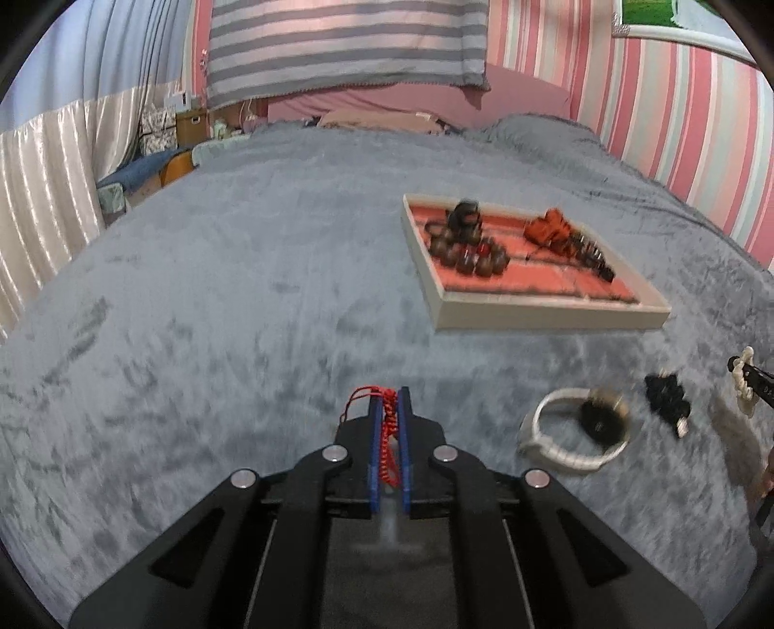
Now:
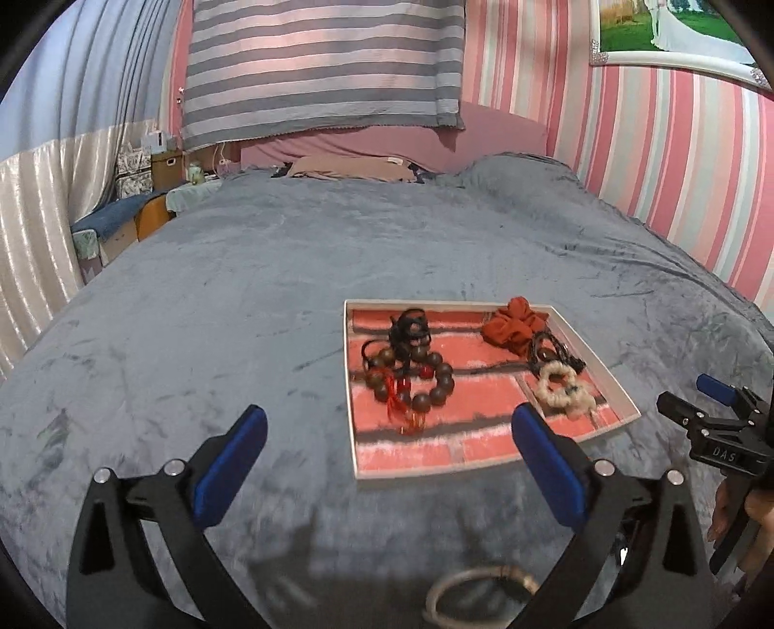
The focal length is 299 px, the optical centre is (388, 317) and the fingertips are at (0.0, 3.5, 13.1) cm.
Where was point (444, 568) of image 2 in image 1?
[528, 402]
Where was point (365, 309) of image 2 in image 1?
[421, 205]
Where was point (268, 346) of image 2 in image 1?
[331, 230]
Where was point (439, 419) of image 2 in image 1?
[500, 284]
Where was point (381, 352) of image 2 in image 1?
[441, 232]
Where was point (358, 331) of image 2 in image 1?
[417, 219]
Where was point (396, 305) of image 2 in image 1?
[449, 202]
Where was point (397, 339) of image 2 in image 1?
[454, 226]
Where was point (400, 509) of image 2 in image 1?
[479, 347]
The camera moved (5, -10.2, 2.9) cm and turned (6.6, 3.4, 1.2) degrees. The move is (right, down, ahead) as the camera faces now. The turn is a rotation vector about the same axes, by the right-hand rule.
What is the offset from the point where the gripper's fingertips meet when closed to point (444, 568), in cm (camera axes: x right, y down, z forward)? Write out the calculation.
In image 1: (528, 402)
Lens distortion: too large to triangulate
Estimated depth ≈ 15.7 cm
Right of the camera ≈ 4.1 cm
Down from the camera ≈ 18.3 cm
Offset = (right, down, depth) - fingertips = (4.1, 18.3, 15.7) - (0.0, 3.5, 13.1) = (4.1, 14.8, 2.6) cm
Would closing now pinch that exact spot? no
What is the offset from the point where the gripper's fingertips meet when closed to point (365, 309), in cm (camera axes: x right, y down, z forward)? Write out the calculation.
In image 1: (421, 205)
Lens distortion: too large to triangulate
Estimated depth ≈ 38.9 cm
Right of the camera = (x - centre x) * depth / focal length = (365 - 388) * 38.9 / 299 = -3.0 cm
Down from the camera = (y - centre y) * depth / focal length = (309 - 317) * 38.9 / 299 = -1.0 cm
Offset = (right, down, depth) - fingertips = (-3.0, -1.0, 38.9) - (0.0, 3.5, 13.1) = (-3.0, -4.5, 25.8) cm
Would closing now pinch that exact spot? no
